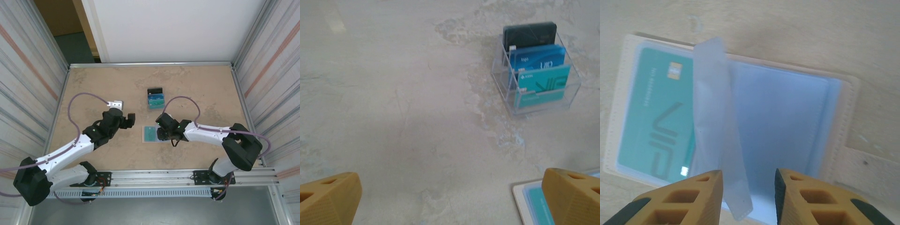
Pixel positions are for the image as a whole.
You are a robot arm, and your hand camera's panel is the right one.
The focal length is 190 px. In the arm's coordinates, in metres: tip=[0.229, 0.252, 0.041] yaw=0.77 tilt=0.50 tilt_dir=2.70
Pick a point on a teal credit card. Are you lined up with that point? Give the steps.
Teal credit card: pixel (648, 117)
Spot straight below the gripper: (757, 164)
Gap right in the picture ≈ -0.078 m
Gap up in the picture ≈ 0.030 m
Picture right, in the arm's axes = (cos(yaw), sin(yaw)) = (cos(0.77), sin(0.77)) = (0.718, 0.696)
Picture up, in the arm's axes = (-sin(yaw), cos(yaw)) = (-0.696, 0.718)
Move = gap right × picture right + gap up × picture up = -0.078 × (0.718, 0.696) + 0.030 × (-0.696, 0.718) = (-0.077, -0.033) m
Target = tip + move = (0.229, 0.252) + (-0.077, -0.033) = (0.152, 0.219) m
Length of the move = √((-0.077)² + (-0.033)²) = 0.084 m
Lined up (within 0.02 m)? 0.084 ≥ 0.02, so no
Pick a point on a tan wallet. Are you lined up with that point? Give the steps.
Tan wallet: pixel (849, 108)
Spot straight below the gripper: (757, 164)
Gap right in the picture ≈ 0.055 m
Gap up in the picture ≈ 0.036 m
Picture right, in the arm's axes = (cos(yaw), sin(yaw)) = (cos(0.77), sin(0.77)) = (0.718, 0.696)
Picture up, in the arm's axes = (-sin(yaw), cos(yaw)) = (-0.696, 0.718)
Move = gap right × picture right + gap up × picture up = 0.055 × (0.718, 0.696) + 0.036 × (-0.696, 0.718) = (0.014, 0.064) m
Target = tip + move = (0.229, 0.252) + (0.014, 0.064) = (0.243, 0.316) m
Length of the move = √(0.014² + 0.064²) = 0.066 m
Lined up (within 0.02 m)? 0.066 ≥ 0.02, so no
